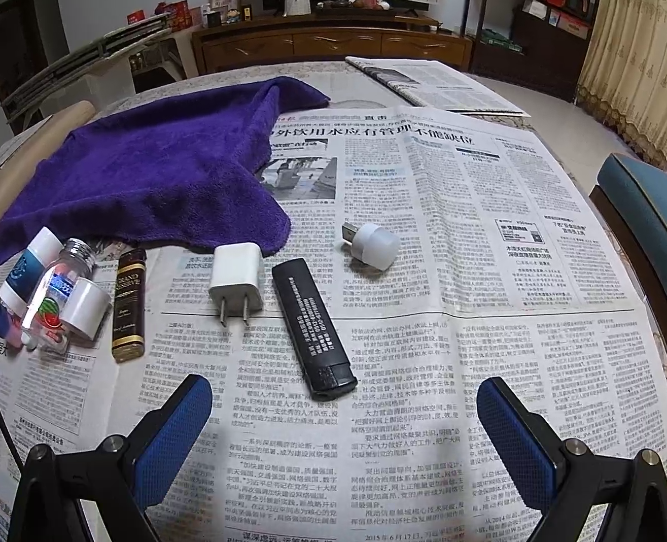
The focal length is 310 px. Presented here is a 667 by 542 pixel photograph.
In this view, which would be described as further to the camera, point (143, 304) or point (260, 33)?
point (260, 33)

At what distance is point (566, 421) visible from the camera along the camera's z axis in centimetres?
12.1

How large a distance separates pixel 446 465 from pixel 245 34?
2.25 m

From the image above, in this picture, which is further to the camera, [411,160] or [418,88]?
[418,88]

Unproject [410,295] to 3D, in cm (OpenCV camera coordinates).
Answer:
(4.4, 1.4, 17.4)

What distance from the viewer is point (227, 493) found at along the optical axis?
0.364ft

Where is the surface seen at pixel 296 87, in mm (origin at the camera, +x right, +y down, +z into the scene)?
(-42, -207, 306)

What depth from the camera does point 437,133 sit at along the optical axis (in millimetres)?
293

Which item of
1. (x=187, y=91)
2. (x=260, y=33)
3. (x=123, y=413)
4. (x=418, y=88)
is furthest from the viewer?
(x=260, y=33)

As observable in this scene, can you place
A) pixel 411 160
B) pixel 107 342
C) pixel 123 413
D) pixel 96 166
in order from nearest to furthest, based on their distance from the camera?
pixel 123 413 < pixel 107 342 < pixel 411 160 < pixel 96 166

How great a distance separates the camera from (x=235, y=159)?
0.20 m

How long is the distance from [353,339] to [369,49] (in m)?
2.10

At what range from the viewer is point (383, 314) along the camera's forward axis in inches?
6.60

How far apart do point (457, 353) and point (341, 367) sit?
6.3cm

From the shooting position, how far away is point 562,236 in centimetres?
20.7

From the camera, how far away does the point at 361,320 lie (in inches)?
6.54

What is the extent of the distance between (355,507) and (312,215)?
180mm

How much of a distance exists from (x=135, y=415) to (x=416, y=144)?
30.6 cm

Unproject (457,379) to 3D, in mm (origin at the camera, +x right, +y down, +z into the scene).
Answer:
(62, 55, 143)

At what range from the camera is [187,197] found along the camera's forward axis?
18.4cm

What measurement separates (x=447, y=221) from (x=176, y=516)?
247mm

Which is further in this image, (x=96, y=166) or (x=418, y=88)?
(x=418, y=88)

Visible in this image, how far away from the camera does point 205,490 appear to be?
111 millimetres
